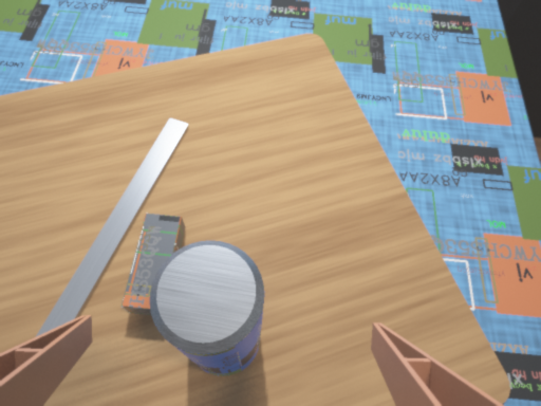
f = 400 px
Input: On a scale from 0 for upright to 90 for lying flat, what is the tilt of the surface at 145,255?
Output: 90°
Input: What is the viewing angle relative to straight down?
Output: 27°
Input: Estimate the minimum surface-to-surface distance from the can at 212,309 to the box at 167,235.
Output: 0.021 m
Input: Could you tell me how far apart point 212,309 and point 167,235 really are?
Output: 0.147 m
